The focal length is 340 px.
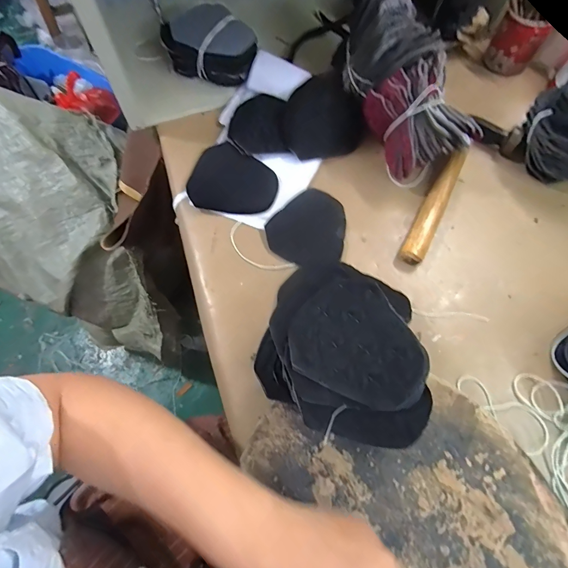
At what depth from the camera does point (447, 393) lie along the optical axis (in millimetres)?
333

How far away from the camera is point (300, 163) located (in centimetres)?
44.9

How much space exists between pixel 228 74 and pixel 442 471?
1.744 ft

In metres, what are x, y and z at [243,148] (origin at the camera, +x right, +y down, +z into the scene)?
(-0.053, -0.175, 0.448)

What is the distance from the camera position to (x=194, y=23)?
0.470m

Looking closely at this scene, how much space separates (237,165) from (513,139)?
344 millimetres

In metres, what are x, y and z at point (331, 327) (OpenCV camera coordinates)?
(0.040, 0.037, 0.290)

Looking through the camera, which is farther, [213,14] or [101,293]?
[101,293]

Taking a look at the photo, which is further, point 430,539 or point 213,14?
point 213,14

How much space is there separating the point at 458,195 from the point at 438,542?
0.367 metres

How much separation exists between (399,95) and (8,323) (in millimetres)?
1257

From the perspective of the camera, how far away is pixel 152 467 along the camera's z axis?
0.799 ft

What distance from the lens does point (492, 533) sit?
289 mm

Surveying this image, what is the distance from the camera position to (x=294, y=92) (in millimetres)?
457

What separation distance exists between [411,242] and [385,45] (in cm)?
21.8

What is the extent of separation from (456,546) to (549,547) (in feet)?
0.246

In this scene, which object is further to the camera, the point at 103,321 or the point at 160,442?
the point at 103,321

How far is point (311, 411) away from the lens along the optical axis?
0.910 ft

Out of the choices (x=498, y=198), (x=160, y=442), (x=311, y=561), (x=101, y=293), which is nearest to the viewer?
(x=311, y=561)

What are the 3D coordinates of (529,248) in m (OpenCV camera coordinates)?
(0.285, -0.042, 0.409)

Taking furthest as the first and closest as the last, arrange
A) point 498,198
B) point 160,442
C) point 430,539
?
point 498,198 > point 430,539 > point 160,442

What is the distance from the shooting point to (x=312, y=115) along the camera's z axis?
0.441m

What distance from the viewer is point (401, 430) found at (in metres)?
0.274
